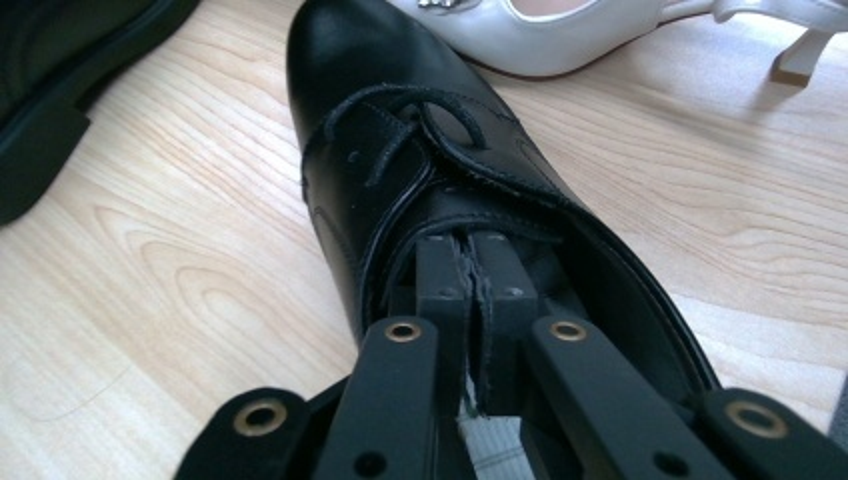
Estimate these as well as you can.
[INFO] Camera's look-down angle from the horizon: 67°
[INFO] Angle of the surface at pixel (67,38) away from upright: 14°
